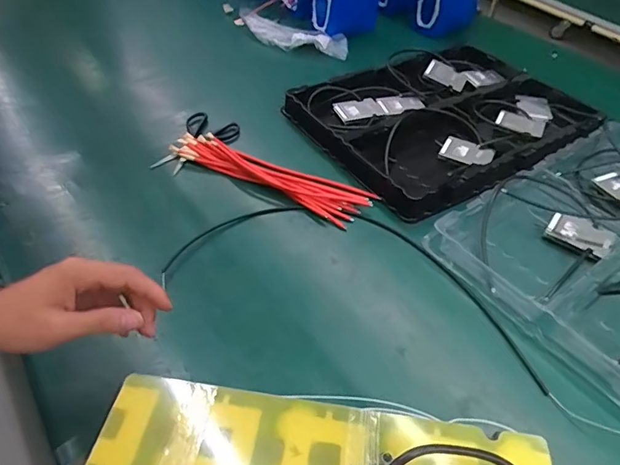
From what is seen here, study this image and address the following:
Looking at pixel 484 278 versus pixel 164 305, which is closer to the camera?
pixel 164 305

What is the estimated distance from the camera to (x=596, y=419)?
1.496 ft

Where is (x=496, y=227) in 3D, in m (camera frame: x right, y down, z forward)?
(0.252, -0.006, 0.632)

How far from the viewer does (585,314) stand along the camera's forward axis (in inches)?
21.18

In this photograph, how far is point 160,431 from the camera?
0.934ft

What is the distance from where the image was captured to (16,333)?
1.099 ft

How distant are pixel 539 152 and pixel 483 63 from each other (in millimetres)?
328

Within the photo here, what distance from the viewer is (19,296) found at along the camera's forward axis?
1.137ft

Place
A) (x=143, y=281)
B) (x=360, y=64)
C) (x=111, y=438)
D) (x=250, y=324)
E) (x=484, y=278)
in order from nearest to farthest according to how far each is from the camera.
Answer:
1. (x=111, y=438)
2. (x=143, y=281)
3. (x=250, y=324)
4. (x=484, y=278)
5. (x=360, y=64)

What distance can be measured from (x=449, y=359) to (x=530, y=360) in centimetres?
8.9

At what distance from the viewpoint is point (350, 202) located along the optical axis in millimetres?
652

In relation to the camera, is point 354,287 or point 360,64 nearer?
point 354,287

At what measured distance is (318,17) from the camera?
3.237ft

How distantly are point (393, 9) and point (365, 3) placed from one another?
159 mm

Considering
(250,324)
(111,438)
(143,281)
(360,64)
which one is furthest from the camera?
(360,64)

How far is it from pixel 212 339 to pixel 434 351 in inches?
9.38

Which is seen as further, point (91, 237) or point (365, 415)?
point (91, 237)

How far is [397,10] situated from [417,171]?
592 mm

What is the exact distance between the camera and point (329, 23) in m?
0.994

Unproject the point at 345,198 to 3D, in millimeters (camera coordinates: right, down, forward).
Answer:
(49, -47, 652)

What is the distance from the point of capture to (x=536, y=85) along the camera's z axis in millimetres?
871

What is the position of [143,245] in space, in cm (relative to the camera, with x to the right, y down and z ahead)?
(-20.6, 1.6, 57.6)

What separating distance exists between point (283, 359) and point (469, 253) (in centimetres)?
26.9
